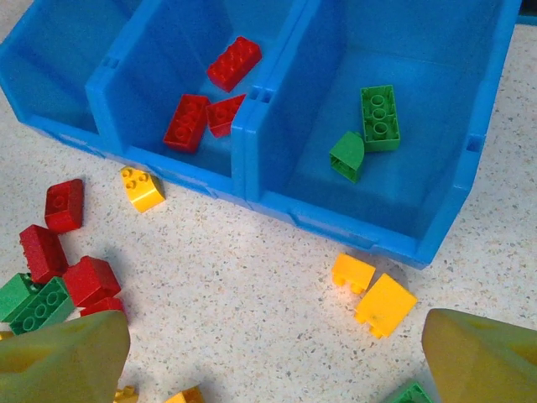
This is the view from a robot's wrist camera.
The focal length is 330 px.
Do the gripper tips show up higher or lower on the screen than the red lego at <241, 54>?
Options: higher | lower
lower
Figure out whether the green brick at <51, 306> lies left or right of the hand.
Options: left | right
left
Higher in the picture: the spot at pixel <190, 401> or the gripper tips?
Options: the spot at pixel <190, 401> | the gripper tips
the gripper tips
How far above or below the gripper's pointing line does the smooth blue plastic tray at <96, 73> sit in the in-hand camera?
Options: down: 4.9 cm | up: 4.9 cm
up: 4.9 cm
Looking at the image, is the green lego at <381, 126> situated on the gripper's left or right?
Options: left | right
right
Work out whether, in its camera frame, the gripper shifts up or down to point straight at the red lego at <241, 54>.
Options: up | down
up
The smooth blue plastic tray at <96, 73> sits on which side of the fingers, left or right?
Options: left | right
left
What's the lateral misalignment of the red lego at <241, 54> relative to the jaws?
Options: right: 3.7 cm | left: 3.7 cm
left: 3.7 cm
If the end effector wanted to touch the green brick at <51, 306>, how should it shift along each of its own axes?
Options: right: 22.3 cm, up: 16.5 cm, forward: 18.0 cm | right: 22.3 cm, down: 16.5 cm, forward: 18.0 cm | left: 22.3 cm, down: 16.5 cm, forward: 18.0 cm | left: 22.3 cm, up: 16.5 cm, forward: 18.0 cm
left: 22.3 cm, down: 16.5 cm, forward: 18.0 cm
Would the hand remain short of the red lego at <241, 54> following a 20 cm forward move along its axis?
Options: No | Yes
Yes
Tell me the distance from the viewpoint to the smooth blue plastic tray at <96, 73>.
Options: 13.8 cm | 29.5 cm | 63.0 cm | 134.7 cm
29.5 cm
